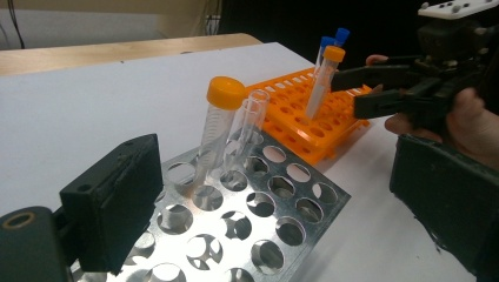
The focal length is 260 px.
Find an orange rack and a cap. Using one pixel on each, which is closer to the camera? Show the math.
Orange rack: pixel (311, 138), depth ≈ 27.6 cm
Cap: pixel (226, 95), depth ≈ 14.1 cm
Depths: 14.1 < 27.6
Closer: cap
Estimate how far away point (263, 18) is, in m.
1.390
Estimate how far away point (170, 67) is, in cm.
40.4
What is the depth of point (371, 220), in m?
0.277
